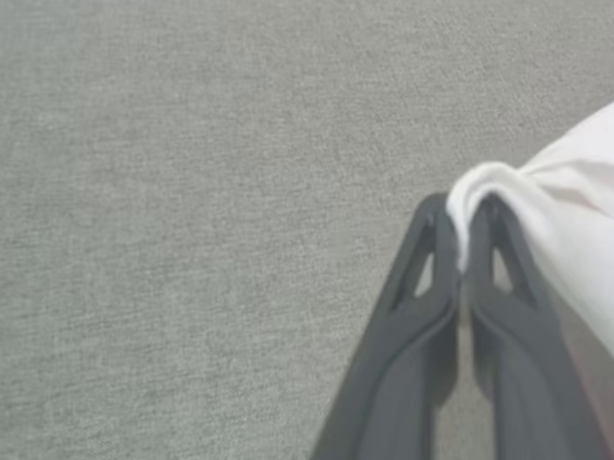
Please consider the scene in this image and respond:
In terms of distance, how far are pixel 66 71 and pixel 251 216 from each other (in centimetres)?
12.0

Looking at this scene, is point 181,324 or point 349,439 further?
point 181,324

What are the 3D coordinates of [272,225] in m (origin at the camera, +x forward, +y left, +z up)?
(0.264, 0.013, 0.002)

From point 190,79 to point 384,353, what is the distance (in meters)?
0.26

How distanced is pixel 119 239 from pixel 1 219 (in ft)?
0.14

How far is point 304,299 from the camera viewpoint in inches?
9.70

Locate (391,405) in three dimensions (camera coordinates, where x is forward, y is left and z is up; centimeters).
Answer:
(6.8, -0.9, -1.8)

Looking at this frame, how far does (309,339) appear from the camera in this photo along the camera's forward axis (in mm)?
238

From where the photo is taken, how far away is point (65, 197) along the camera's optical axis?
0.903ft

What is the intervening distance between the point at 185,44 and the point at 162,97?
3.9 centimetres

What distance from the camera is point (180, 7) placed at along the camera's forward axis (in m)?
0.35

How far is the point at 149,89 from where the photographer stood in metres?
0.31

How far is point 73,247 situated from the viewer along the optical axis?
0.859 ft

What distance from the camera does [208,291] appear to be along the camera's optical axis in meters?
0.25

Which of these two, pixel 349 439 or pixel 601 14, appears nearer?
pixel 349 439

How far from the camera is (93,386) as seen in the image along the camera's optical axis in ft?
0.76

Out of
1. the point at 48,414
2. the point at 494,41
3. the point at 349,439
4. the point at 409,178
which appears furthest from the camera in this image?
the point at 494,41

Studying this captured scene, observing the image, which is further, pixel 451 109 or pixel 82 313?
pixel 451 109

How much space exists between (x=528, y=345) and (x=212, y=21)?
1.008 ft

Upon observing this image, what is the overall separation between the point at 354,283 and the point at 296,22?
161mm

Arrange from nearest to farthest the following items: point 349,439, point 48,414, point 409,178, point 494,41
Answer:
point 349,439 < point 48,414 < point 409,178 < point 494,41

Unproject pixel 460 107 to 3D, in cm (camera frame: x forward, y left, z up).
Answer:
(30.1, -7.3, 5.9)

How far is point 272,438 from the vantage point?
8.68 inches
